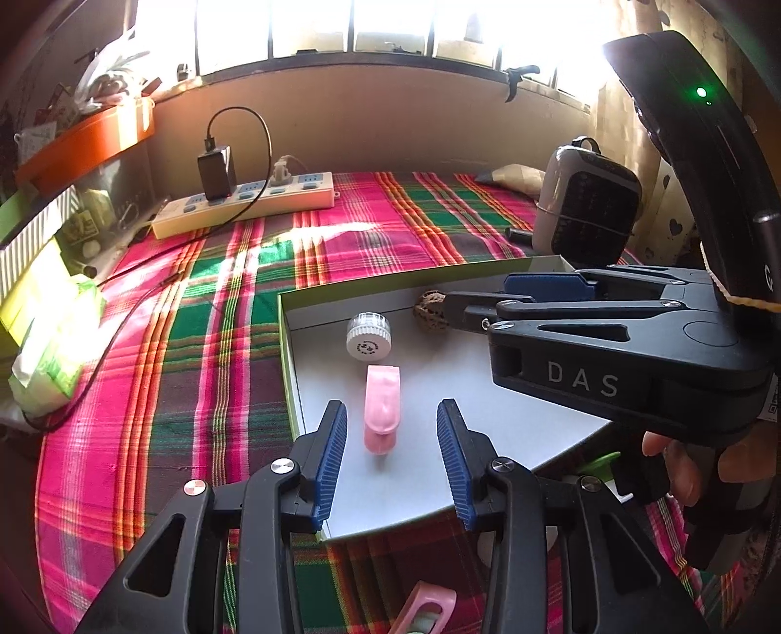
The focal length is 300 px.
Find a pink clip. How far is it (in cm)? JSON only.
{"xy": [383, 388], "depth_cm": 15.3}
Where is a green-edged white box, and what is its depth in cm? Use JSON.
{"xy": [380, 491], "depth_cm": 13.7}
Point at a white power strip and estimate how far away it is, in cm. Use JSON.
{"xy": [310, 192], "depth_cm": 32.5}
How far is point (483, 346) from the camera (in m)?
0.21
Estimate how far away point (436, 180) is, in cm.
44.4
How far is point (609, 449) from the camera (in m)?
0.15
